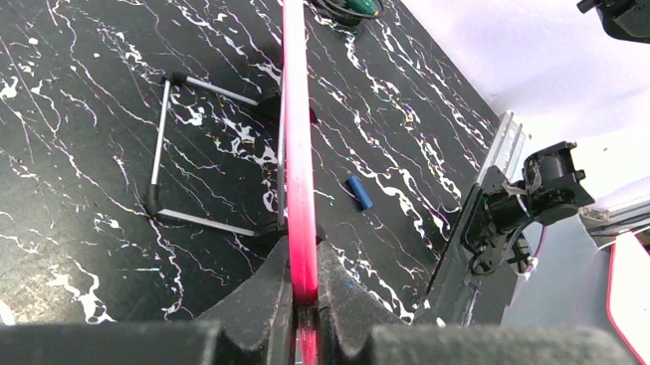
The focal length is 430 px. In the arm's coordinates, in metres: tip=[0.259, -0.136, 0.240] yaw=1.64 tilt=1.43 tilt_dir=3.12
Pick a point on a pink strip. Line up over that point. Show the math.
Pink strip: pixel (297, 110)
Where the gripper would land: (133, 345)
Error right in the image ≈ -0.035 m, after correcting for the viewing angle (in raw pixels, the point is right of the landing spot)
Error up in the image ≈ 0.008 m
Image right, in the arm's axes = (cos(yaw), sin(yaw)) = (cos(1.64), sin(1.64)) = (-0.069, 0.998)
Image up, in the arm's axes = (-sin(yaw), cos(yaw)) = (-0.998, -0.069)
Move = error right × image right + error up × image up = -0.035 × (-0.069, 0.998) + 0.008 × (-0.998, -0.069) = (-0.006, -0.035) m
Target = tip + move = (0.259, -0.136) + (-0.006, -0.035) = (0.253, -0.171) m
Distance to move = √((-0.006)² + (-0.035)²) = 0.036 m
Lined up to begin with (within 0.02 m)? 0.036 ≥ 0.02, so no
